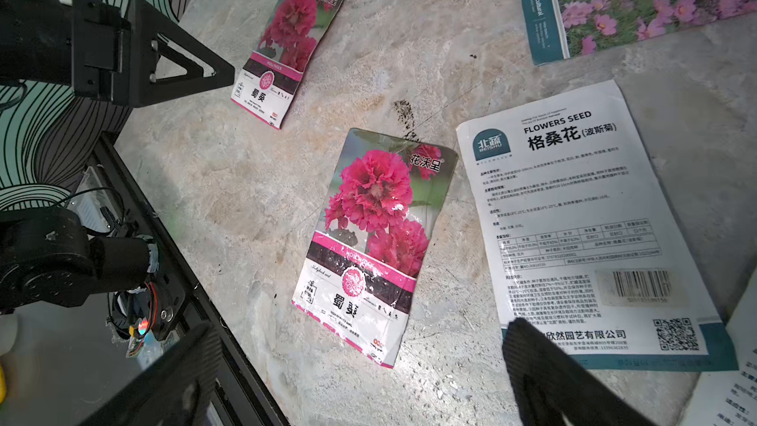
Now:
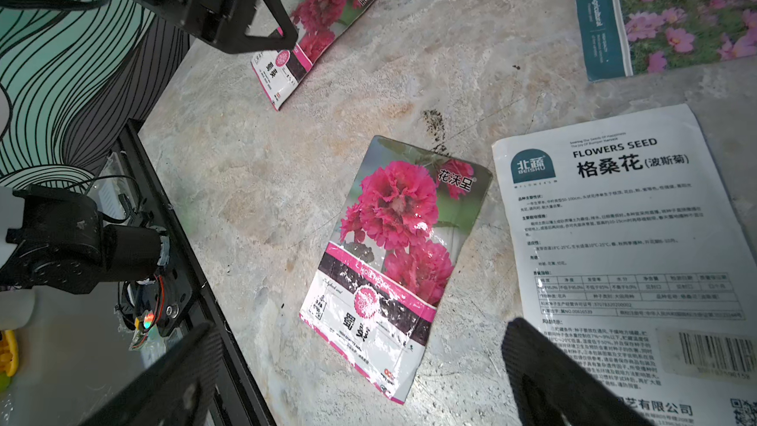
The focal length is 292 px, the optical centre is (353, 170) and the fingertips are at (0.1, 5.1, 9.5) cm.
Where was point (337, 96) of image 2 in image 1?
[312, 94]
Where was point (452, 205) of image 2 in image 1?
[424, 186]
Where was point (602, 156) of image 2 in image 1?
[547, 130]
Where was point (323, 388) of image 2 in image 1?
[320, 365]
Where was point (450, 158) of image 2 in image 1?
[420, 143]
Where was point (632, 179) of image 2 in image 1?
[572, 148]
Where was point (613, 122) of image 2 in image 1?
[555, 100]
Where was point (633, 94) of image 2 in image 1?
[571, 74]
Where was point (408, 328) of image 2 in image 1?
[393, 299]
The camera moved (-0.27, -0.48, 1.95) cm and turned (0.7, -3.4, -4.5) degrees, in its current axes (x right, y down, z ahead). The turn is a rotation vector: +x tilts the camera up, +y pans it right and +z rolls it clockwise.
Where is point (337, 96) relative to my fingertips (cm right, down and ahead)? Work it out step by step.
Same point in image 1: (312, 94)
Lens distortion: small
Corrected for the turn = (312, 94) rotated by (-0.7, 3.4, 4.5) degrees = (336, 96)
Parallax in x = 336 − 337 = -1 px, too small to triangulate
Estimated depth ≈ 31.9 cm
Right of the camera ≈ -1.8 cm
Down from the camera ≈ -7.5 cm
Offset = (right, down, depth) − fingertips = (-1.8, -7.5, 31.9) − (0.1, 5.1, 9.5) = (-1.9, -12.6, 22.4) cm
Would the fingertips close on that exact spot? no
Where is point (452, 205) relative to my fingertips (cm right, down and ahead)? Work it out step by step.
Same point in image 1: (424, 186)
Lens distortion: small
Corrected for the turn = (424, 186) rotated by (-0.7, 3.4, 4.5) degrees = (441, 196)
Parallax in x = 441 − 452 = -11 px
Pixels from centre = 441 − 353 = 88 px
Depth = (focal length × move right − pixels from centre × move ahead) / parallax = (292 × (-0.27) − 88 × 1.95) / (-11) = (-78.84 − 171.6) / (-11) = -250.44 / (-11) = 22.8 cm
Right of the camera = (x − centre x) × depth / focal length = (452 − 353) × 22.8 / 292 = 7.7 cm
Down from the camera = (y − centre y) × depth / focal length = (205 − 170) × 22.8 / 292 = 2.7 cm
Offset = (right, down, depth) − fingertips = (7.7, 2.7, 22.8) − (0.1, 5.1, 9.5) = (7.6, -2.4, 13.3) cm
Would the fingertips close on that exact spot? no
